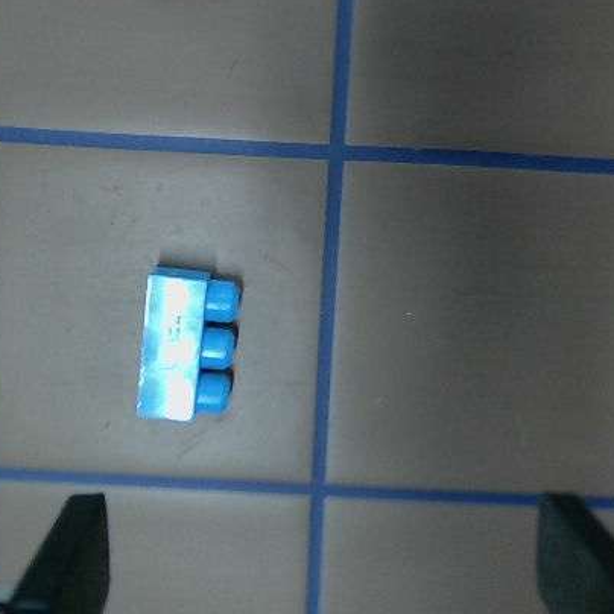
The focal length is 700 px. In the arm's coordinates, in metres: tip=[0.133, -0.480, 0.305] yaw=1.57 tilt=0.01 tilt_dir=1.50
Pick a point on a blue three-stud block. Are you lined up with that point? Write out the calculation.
Blue three-stud block: at (186, 351)
Where the gripper would land: (290, 284)
Gap right in the picture ≈ -0.068 m
Gap up in the picture ≈ -0.037 m
Picture right, in the arm's axes = (cos(yaw), sin(yaw)) = (cos(1.57), sin(1.57)) = (0.001, 1.000)
Picture up, in the arm's axes = (-sin(yaw), cos(yaw)) = (-1.000, 0.001)
Move = gap right * picture right + gap up * picture up = -0.068 * (0.001, 1.000) + (-0.037) * (-1.000, 0.001) = (0.037, -0.068) m
Target = tip + move = (0.133, -0.480) + (0.037, -0.068) = (0.170, -0.548) m
Distance to move = sqrt(0.037^2 + (-0.068)^2) = 0.077 m
Lined up (within 0.02 m)? 0.077 >= 0.02, so no
